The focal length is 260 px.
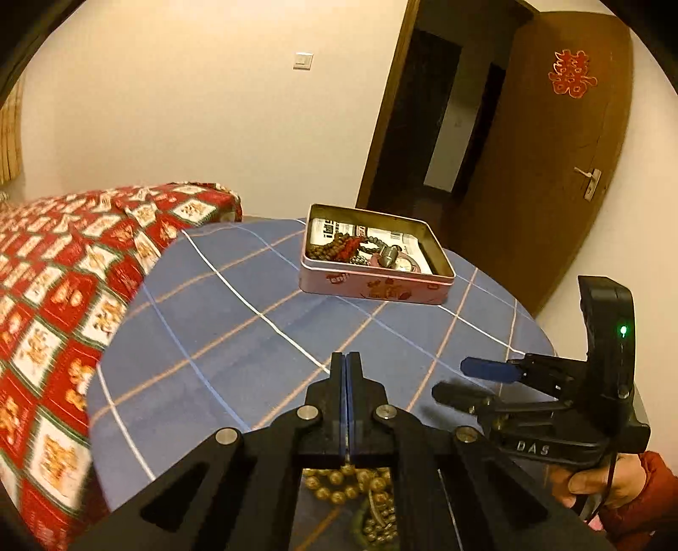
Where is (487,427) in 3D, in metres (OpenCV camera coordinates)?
(0.085, 0.079, 0.120)

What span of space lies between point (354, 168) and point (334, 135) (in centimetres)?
21.5

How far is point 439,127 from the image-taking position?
8.027ft

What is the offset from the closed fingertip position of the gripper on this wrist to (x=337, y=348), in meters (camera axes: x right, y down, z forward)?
(-0.003, 0.021, 0.125)

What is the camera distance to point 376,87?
1.005 metres

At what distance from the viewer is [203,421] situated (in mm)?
165

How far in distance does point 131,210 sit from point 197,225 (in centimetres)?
17.0

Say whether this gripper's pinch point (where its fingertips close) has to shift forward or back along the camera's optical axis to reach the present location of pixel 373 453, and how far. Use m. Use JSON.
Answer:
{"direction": "back", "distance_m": 0.064}

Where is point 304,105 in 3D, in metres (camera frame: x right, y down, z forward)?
(-0.186, -0.935, 1.057)

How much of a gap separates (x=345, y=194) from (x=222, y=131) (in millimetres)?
793

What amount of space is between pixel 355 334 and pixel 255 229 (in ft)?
0.758

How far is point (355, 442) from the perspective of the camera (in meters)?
0.071

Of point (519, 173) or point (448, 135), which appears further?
point (448, 135)

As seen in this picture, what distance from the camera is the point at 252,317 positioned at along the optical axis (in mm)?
261

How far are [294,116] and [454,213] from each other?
2.199m

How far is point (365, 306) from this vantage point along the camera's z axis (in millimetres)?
309

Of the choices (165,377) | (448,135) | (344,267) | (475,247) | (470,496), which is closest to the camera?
(470,496)

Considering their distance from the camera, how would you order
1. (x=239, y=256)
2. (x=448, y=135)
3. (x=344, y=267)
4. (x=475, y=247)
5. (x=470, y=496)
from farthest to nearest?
1. (x=448, y=135)
2. (x=475, y=247)
3. (x=239, y=256)
4. (x=344, y=267)
5. (x=470, y=496)

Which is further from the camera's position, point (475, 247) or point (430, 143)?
point (430, 143)

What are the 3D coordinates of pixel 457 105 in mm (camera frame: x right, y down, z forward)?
(1350, -2174, 2237)

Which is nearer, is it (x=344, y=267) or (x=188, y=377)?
(x=188, y=377)

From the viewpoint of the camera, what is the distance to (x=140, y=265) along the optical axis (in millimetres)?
281

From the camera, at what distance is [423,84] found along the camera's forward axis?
2.106 meters

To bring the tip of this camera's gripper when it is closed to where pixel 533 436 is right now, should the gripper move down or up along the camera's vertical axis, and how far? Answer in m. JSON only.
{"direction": "down", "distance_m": 0.044}

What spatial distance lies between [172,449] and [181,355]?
3.57 inches

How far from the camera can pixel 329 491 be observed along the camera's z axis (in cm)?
14.5

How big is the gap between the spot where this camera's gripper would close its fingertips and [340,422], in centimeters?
5.1
